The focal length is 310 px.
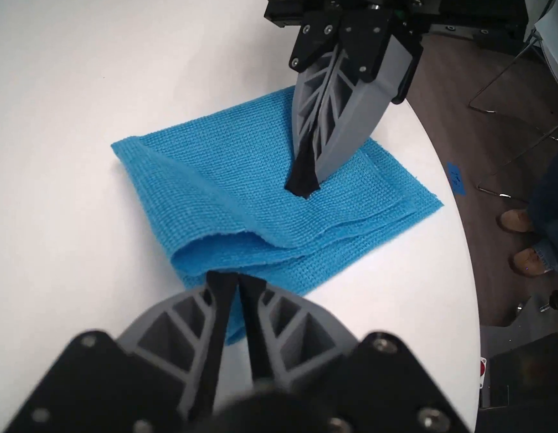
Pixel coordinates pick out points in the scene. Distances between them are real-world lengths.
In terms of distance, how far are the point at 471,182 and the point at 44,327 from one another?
1.382 metres

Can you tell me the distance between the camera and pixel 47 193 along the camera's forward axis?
0.165m

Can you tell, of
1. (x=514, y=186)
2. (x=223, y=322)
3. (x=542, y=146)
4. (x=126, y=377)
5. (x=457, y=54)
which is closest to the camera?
(x=126, y=377)

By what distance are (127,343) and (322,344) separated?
0.050 meters

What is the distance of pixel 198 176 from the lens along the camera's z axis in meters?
0.163

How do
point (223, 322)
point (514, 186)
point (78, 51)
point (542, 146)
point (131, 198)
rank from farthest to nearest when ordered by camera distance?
point (542, 146) → point (514, 186) → point (78, 51) → point (131, 198) → point (223, 322)

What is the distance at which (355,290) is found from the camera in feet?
0.496

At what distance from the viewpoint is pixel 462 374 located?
0.134 meters

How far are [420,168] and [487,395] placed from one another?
785mm

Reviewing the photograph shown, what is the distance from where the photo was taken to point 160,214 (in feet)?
0.434

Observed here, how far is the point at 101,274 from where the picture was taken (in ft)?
0.469

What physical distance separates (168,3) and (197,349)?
1.205 ft

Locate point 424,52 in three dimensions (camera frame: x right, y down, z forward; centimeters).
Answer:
(84.5, -91.4, 170.0)

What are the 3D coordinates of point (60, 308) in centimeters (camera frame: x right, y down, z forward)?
(-10.2, 4.5, 13.2)

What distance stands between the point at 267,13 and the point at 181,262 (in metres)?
0.172

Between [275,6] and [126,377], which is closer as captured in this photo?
[126,377]

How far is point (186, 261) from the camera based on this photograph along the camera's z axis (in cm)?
13.2

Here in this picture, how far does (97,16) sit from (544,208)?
1.252 metres

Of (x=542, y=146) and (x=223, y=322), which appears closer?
(x=223, y=322)

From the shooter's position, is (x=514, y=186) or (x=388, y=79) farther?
(x=514, y=186)

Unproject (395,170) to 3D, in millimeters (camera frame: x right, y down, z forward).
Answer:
(70, -27, 189)

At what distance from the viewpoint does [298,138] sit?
17.7 centimetres

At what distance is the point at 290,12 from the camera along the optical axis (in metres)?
0.181
